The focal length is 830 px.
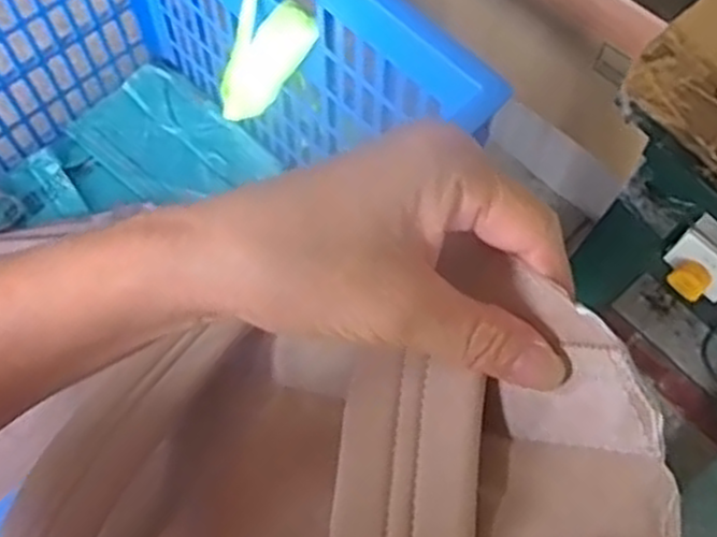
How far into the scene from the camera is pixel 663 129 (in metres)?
0.39

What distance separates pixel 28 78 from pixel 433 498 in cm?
106.9

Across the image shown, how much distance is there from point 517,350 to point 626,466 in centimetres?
4.5

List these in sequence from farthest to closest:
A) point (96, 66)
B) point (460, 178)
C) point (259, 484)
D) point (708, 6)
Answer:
point (96, 66) → point (708, 6) → point (259, 484) → point (460, 178)

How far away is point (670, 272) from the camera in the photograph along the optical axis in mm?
1044

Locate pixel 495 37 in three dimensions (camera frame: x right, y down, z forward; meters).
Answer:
(0.160, -0.272, 0.967)

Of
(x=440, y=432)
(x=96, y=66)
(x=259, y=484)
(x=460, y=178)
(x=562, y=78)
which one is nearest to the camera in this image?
(x=460, y=178)

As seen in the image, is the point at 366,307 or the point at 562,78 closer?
the point at 366,307

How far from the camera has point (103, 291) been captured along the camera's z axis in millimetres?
238

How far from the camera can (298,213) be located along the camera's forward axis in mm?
229

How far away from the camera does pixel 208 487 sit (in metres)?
0.33

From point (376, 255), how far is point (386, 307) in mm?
15

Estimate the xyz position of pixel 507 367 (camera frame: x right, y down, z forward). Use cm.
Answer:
(4.3, 2.9, 23.6)

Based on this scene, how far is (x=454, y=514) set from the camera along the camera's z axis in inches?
9.84

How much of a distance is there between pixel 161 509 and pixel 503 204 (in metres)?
0.21

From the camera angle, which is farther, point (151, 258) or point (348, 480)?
point (348, 480)

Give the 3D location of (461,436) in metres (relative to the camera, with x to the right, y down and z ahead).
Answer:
(0.032, 0.051, 0.252)

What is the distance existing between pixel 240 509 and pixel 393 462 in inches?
3.30

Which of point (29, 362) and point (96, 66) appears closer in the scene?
point (29, 362)

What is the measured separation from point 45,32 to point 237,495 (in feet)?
3.20

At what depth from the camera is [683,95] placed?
0.39 m

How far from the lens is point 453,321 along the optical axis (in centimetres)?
22.7

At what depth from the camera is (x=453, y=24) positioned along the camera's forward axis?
989 mm
